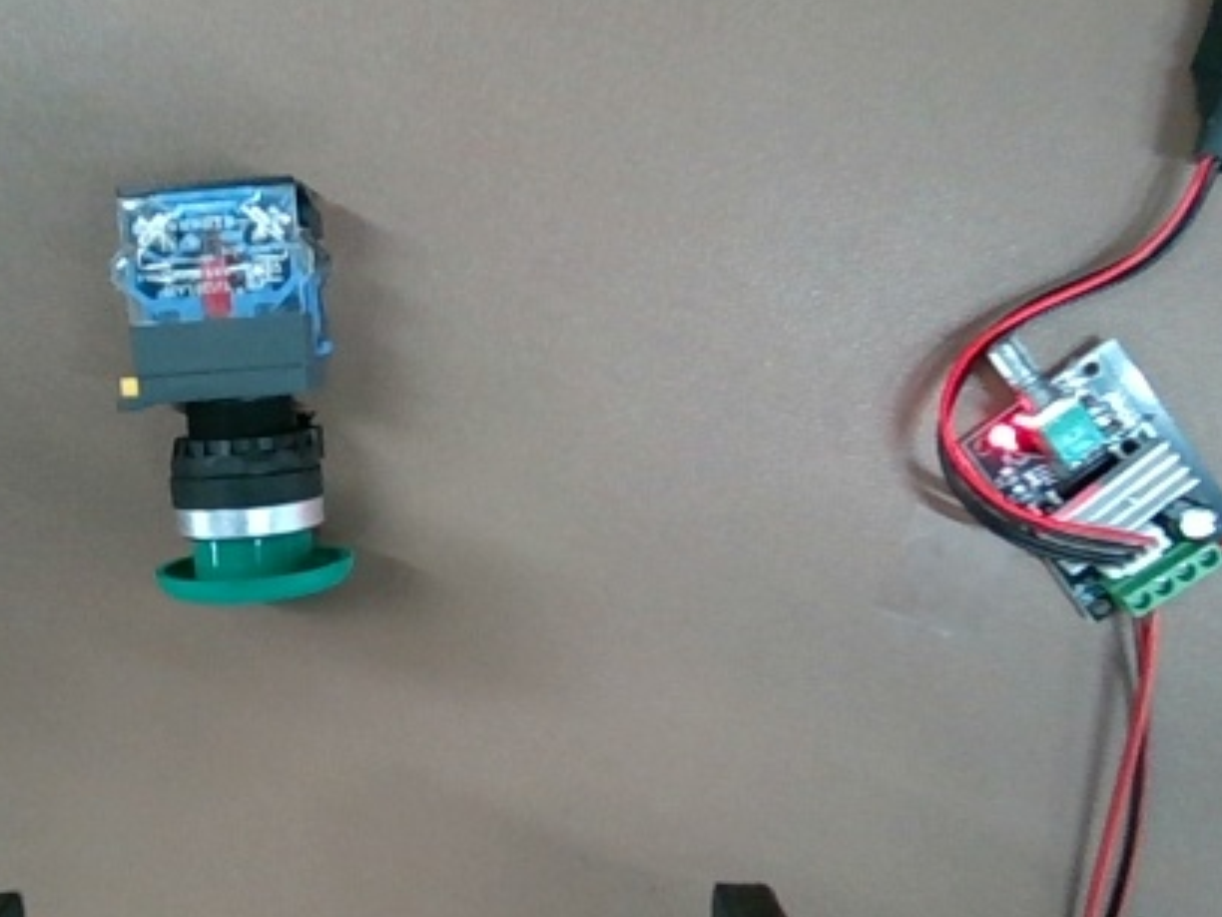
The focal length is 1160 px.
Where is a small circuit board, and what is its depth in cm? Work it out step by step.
Location: (1088, 448)
Endpoints: (1031, 378), (1181, 591)
Size in pixels = sqrt((1181 - 1031)^2 + (591 - 378)^2) = 261 px
Real size ≈ 5.4 cm
Depth = focal length * real size / size in pixels = 1160 * 5.4 / 261 = 24.0 cm
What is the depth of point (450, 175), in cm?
23.2
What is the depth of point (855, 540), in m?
0.244
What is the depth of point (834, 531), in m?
0.244
